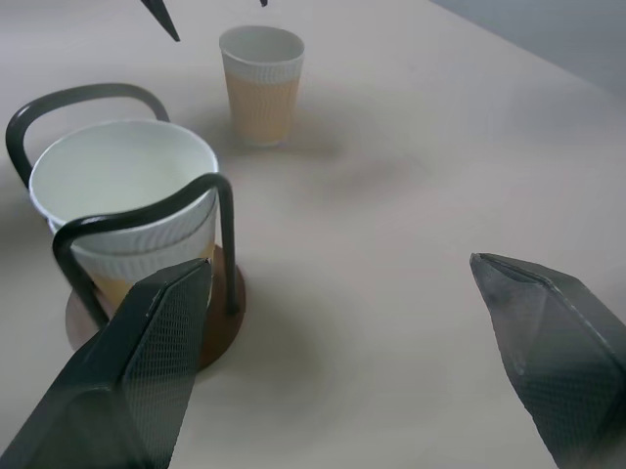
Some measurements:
**Question:** Estimate the true distance between pixel 568,383 and pixel 240,277. Measure in millimetres. A rough figure will do.
**Answer:** 221

**Question:** Looking at this photo, what's the depth of pixel 146,296? Measure in millimetres. A rough figure will do.
**Answer:** 72

**Question:** Pixel 546,418: more than 100 mm from the lens or not? Return a boolean.
**Answer:** False

**Question:** Depth of pixel 151,149 from the viewer? Measure in millimetres. A rough figure will do.
**Answer:** 177

**Question:** Depth reading at pixel 240,277? Measure in millimetres. A rough figure will do.
**Answer:** 268

